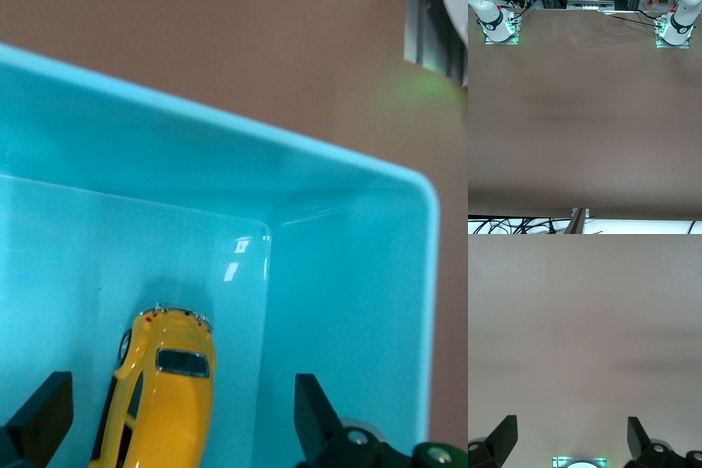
- Figure out the distance from the fingertips to the car at x=167, y=391. Measure in centimetres.
- 1.1 centimetres
